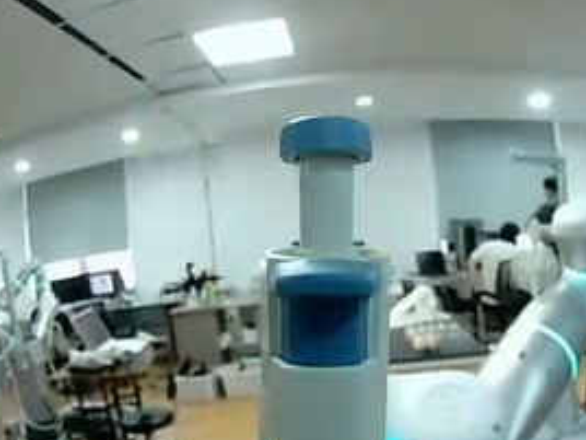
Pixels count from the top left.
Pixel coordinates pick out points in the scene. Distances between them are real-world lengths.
### Between pixel (171,320) and pixel (114,294), what's the distance? A rough figure will do.
~1.8 m

### Distance between pixel (523,143) and pixel (449,241) please
A rough figure will do.
~1.6 m

### ok so pixel (138,410) and pixel (171,320), which one is further away from the camera in this shot
Pixel (171,320)

### whats closer to the camera pixel (449,241) or pixel (160,62)
Pixel (160,62)

### i need the depth for pixel (81,438)
A rough figure will do.
~2.2 m

